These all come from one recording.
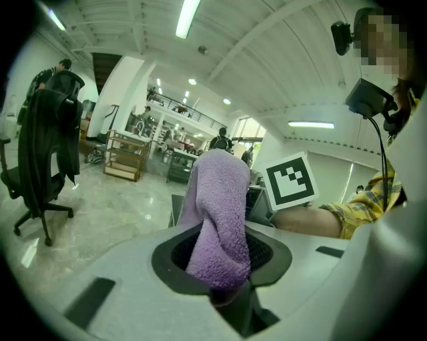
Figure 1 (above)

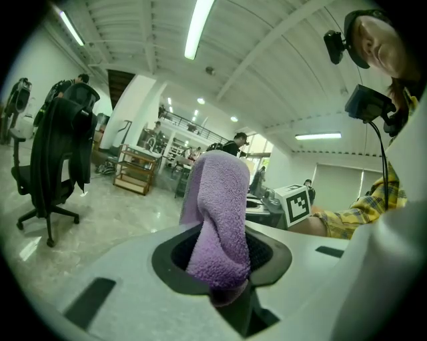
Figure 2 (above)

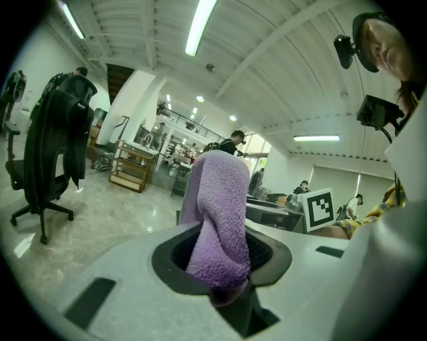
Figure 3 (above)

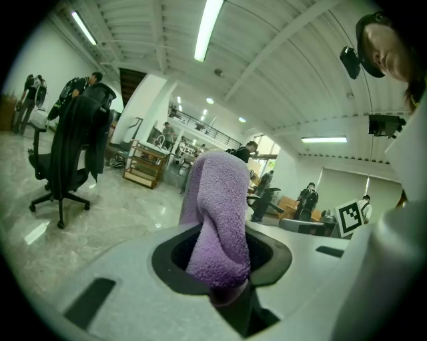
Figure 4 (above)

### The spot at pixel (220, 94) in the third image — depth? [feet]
The z-distance from the camera to the spot at pixel (220, 94) in the third image is 7.1 feet.

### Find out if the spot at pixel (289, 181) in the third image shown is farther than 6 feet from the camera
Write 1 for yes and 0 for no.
1

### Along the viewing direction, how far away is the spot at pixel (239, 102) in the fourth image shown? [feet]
The distance from the camera to the spot at pixel (239, 102) in the fourth image shown is 8.4 feet.

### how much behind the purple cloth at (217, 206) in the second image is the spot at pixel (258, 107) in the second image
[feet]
The depth gap between the purple cloth at (217, 206) in the second image and the farther spot at pixel (258, 107) in the second image is 7.4 feet.

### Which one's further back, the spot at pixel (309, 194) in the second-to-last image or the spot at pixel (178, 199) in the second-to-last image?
Looking at the spot at pixel (309, 194) in the second-to-last image and the spot at pixel (178, 199) in the second-to-last image, the one further back is the spot at pixel (178, 199) in the second-to-last image.

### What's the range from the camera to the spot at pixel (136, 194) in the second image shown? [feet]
The depth of the spot at pixel (136, 194) in the second image shown is 5.1 feet.

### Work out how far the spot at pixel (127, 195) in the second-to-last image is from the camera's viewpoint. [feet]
From the look of it, the spot at pixel (127, 195) in the second-to-last image is 4.4 feet from the camera.

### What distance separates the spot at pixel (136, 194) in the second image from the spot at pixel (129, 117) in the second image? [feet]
The segment joining the spot at pixel (136, 194) in the second image and the spot at pixel (129, 117) in the second image has a length of 8.1 feet.

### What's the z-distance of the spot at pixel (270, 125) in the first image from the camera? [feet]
The picture puts the spot at pixel (270, 125) in the first image at a depth of 11.0 feet.

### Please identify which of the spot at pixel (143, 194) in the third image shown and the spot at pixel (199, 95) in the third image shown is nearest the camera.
Between the spot at pixel (199, 95) in the third image shown and the spot at pixel (143, 194) in the third image shown, the nearer to the camera turns out to be the spot at pixel (143, 194) in the third image shown.

